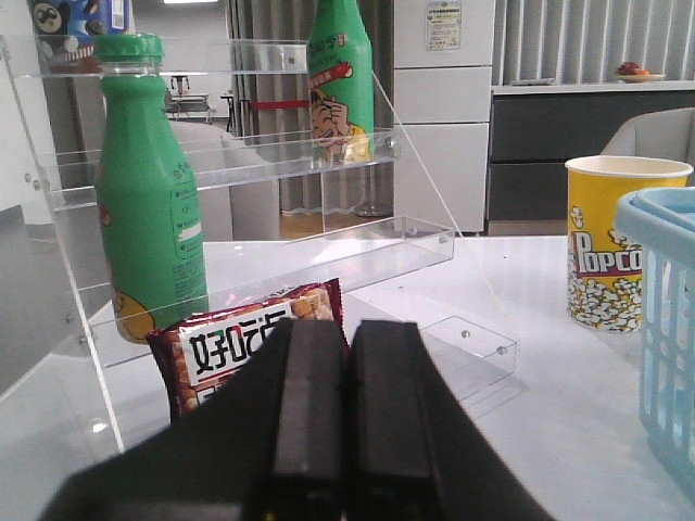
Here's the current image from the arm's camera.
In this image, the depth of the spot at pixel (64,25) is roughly forty-three centimetres.
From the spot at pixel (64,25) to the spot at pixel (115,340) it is twenty-six centimetres.
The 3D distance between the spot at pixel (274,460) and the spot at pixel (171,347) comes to twenty-eight centimetres.
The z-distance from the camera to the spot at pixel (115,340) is thirty-six centimetres.
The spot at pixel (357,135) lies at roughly fifty-three centimetres from the camera.
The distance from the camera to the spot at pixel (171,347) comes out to thirty-four centimetres.
